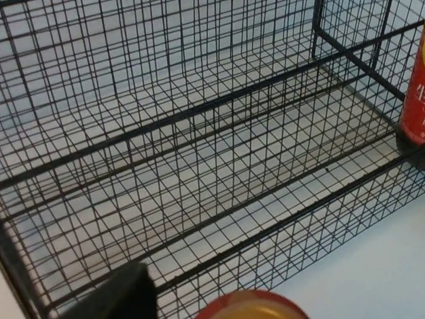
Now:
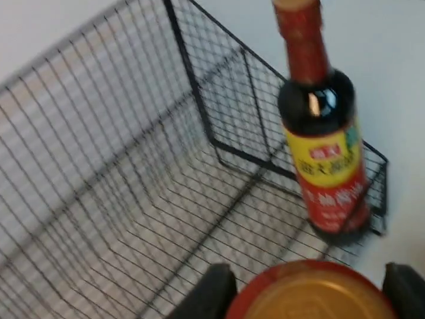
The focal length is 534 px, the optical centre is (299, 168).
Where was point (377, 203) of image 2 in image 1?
out of view
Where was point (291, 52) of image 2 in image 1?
out of view
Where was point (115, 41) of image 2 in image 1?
out of view
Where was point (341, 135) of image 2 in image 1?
out of view
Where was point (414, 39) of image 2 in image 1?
out of view
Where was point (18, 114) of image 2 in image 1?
out of view
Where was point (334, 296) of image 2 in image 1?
on the gripper
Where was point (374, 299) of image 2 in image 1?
on the gripper
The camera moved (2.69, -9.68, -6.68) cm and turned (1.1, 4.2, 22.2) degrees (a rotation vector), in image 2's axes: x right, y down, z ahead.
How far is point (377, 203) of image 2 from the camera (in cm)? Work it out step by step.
In image 1: out of view, so can't triangulate
Estimated depth ≈ 52.6 cm
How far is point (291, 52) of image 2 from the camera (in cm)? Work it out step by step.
In image 1: out of view, so can't triangulate
Estimated depth ≈ 37.6 cm
